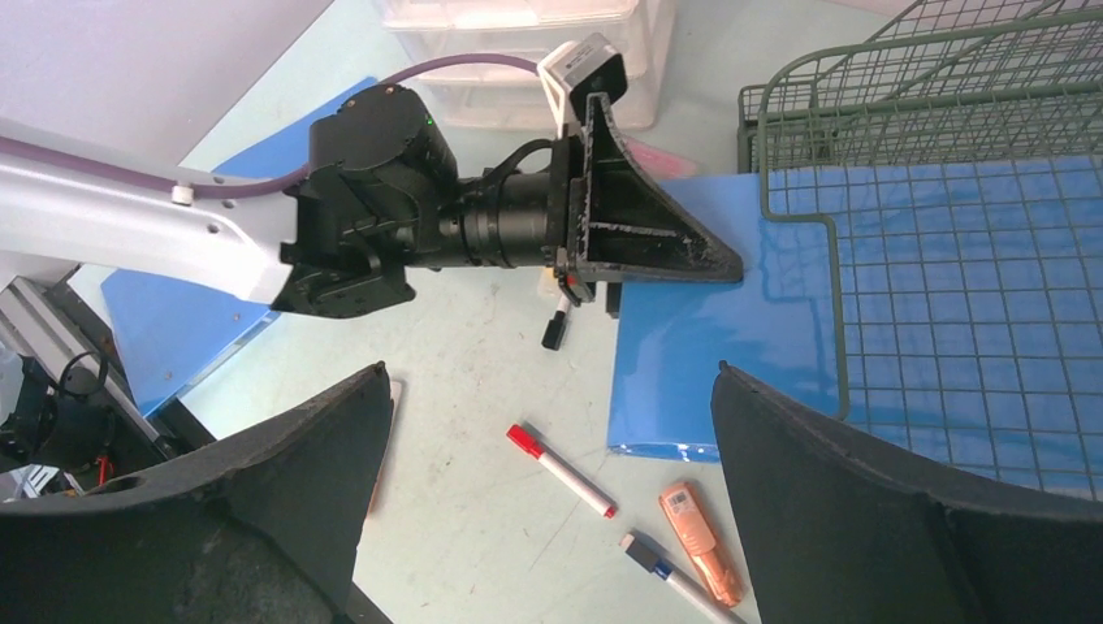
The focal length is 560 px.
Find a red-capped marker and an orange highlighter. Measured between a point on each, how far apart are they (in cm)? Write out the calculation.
Red-capped marker: pixel (522, 438), depth ≈ 44.7 cm
Orange highlighter: pixel (710, 558), depth ≈ 38.1 cm
Difference in the image plane ≈ 14.9 cm
Depth difference = 44.7 − 38.1 = 6.6 cm
Straight-line distance = √(difference in the image plane² + depth difference²) = √(14.9² + 6.6²) = 16.3 cm
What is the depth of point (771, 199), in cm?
30.5
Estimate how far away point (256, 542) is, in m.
0.080
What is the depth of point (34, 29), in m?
0.613
